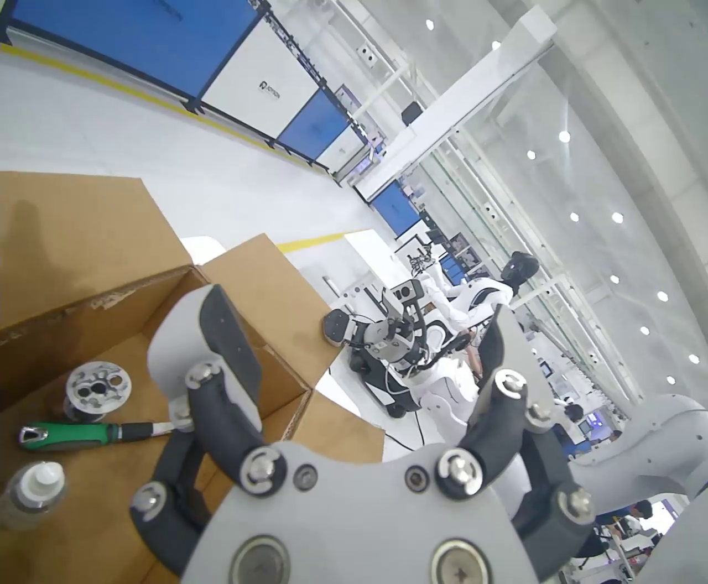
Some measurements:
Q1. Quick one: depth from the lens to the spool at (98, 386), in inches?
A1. Somewhere near 10.4 inches.

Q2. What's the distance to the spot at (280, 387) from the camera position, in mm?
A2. Roughly 356 millimeters from the viewpoint.

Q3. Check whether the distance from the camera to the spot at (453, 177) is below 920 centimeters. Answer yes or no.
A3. Yes

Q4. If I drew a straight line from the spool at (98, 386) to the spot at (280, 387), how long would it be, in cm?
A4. Looks like 19.7 centimeters.

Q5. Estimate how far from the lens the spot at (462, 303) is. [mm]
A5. I'd estimate 1804 millimeters.

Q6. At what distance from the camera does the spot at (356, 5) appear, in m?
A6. I'd estimate 4.764 meters.

